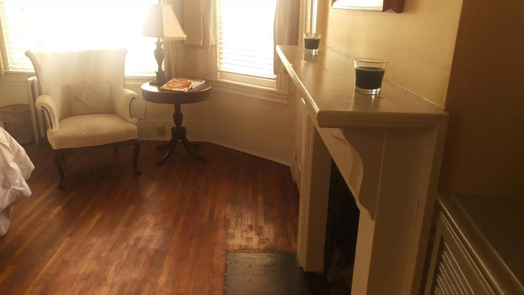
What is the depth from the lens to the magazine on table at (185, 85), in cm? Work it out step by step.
Edges: (160, 88), (204, 81)
True size parallel to the image plane ≈ 39.1 cm
Size in the image = √((204 − 160)² + (88 − 81)²) = 45 px
Focal length ≈ 390 px
Depth = focal length × true size ÷ size in the image = 390 × 39.1 ÷ 45 = 338.9 cm
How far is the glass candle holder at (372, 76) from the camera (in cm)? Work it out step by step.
Edges: (370, 58), (370, 94)
True size parallel to the image plane ≈ 8.5 cm
Size in the image = 94 − 58 = 36 px
Depth = focal length × true size ÷ size in the image = 390 × 8.5 ÷ 36 = 92.1 cm
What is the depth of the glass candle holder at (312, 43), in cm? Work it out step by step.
Edges: (312, 33), (312, 52)
True size parallel to the image plane ≈ 8.3 cm
Size in the image = 52 − 33 = 19 px
Depth = focal length × true size ÷ size in the image = 390 × 8.3 ÷ 19 = 170.4 cm
